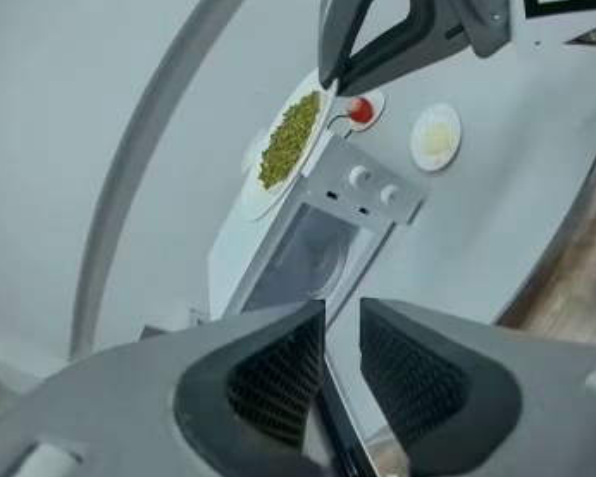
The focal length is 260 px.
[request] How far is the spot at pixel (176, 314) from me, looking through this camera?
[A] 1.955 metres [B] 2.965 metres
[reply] [A]
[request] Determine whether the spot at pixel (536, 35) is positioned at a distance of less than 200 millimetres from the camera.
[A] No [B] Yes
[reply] [B]
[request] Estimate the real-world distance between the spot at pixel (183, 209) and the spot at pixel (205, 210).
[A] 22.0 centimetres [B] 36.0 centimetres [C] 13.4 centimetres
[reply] [C]
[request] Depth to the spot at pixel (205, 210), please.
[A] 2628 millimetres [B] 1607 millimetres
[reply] [B]
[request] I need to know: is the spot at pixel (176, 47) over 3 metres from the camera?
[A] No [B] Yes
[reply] [A]
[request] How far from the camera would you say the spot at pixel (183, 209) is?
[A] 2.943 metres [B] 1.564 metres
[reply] [B]
